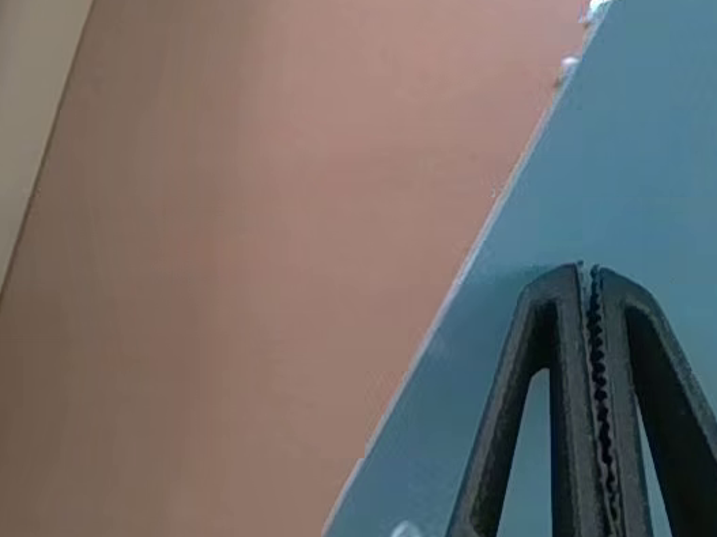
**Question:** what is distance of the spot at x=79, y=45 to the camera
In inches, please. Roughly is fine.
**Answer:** approx. 18 in

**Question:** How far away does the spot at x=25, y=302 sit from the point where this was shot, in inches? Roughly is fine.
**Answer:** approx. 20 in

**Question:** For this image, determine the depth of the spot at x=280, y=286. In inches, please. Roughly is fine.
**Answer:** approx. 14 in

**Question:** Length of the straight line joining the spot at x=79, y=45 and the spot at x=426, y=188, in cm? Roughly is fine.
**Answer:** approx. 23 cm

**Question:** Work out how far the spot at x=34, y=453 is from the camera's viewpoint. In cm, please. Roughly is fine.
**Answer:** approx. 49 cm

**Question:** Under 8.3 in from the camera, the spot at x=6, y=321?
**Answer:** no

